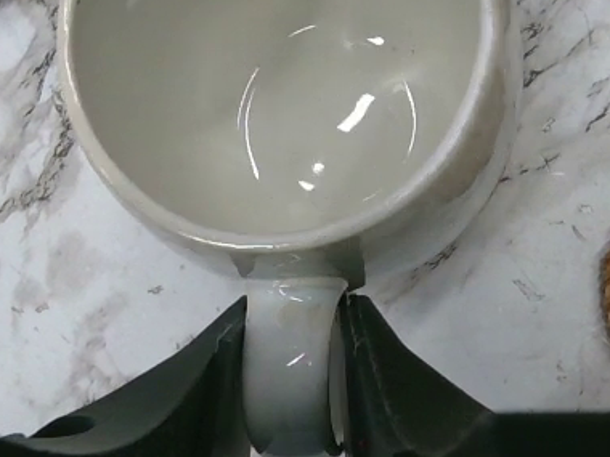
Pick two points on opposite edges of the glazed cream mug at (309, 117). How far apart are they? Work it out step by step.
Physical size ≈ 7.8 cm
Edge pixels: (138, 216), (509, 3)
Size in pixels = √((509 − 138)² + (216 − 3)²) = 428 px
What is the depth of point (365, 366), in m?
0.10
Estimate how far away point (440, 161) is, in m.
0.11
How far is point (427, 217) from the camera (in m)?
0.12
